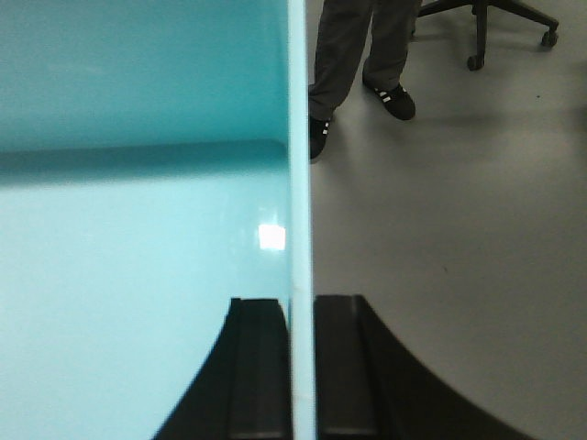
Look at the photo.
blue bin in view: true
